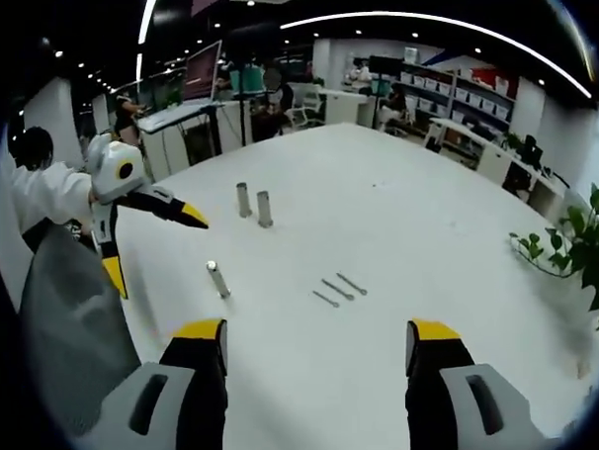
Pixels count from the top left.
Query: How much further away from here is the surface at (354,173) than the surface at (432,345)?
Result: 48.1 cm
Query: how far away is the surface at (248,113) from the camera in this shot
Result: 195.7 cm
Query: What's the spatial distance between the cotter pins at (337,289) and the surface at (197,249)?
Result: 23.7 cm
Query: What is the distance between the camera and the surface at (403,77)?
Result: 384.2 cm
Query: how far away is the surface at (273,331) from the surface at (248,113)
Result: 223.3 cm
